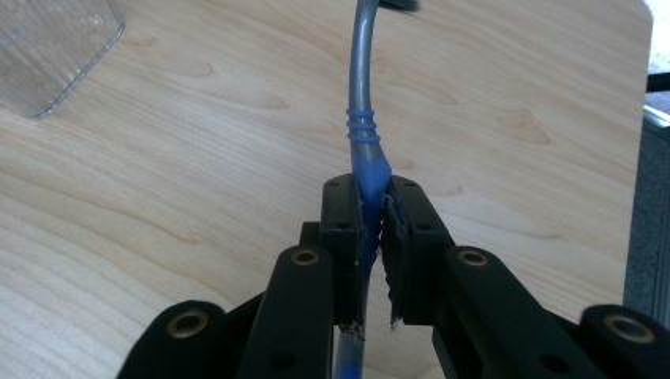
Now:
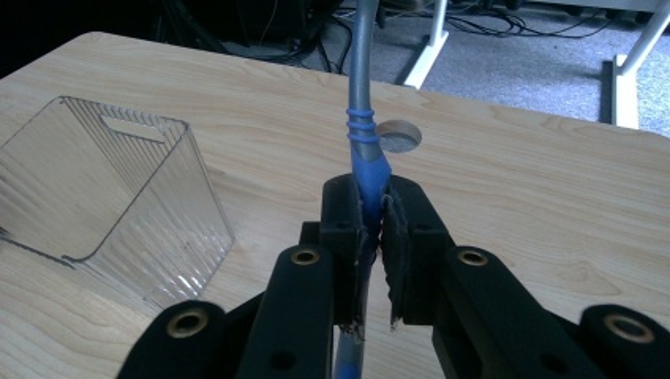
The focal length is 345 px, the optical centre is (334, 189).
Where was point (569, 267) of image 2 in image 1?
[511, 114]
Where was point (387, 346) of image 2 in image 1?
[304, 167]
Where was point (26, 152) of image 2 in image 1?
out of view
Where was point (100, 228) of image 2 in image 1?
out of view
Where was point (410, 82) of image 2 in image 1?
out of view
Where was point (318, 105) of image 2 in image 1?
out of view
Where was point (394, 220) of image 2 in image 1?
on the gripper
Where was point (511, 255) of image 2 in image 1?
[456, 93]
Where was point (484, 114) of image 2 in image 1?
out of view
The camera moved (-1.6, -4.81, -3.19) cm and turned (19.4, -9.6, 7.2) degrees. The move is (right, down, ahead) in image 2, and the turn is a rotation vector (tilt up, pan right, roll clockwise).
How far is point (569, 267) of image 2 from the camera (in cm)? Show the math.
In image 1: (511, 114)
Lens distortion: small
Corrected for the turn = (511, 114) rotated by (-19.4, 9.6, -7.2) degrees = (581, 203)
Disparity in y = 203 − 267 = -64 px
Pixels from centre = 203 − 189 = 14 px
Depth = (focal length × move down − pixels from centre × move ahead) / disparity = (345 × (-4.81) − 14 × (-3.19)) / (-64) = (-1659.45 − (-44.66)) / (-64) = -1614.79 / (-64) = 25.2 cm
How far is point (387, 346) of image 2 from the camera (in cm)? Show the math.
In image 1: (304, 167)
Lens distortion: small
Corrected for the turn = (304, 167) rotated by (-19.4, 9.6, -7.2) degrees = (367, 287)
Disparity in y = 287 − 346 = -59 px
Pixels from centre = 287 − 189 = 98 px
Depth = (focal length × move down − pixels from centre × move ahead) / disparity = (345 × (-4.81) − 98 × (-3.19)) / (-59) = (-1659.45 − (-312.62)) / (-59) = -1346.83 / (-59) = 22.8 cm
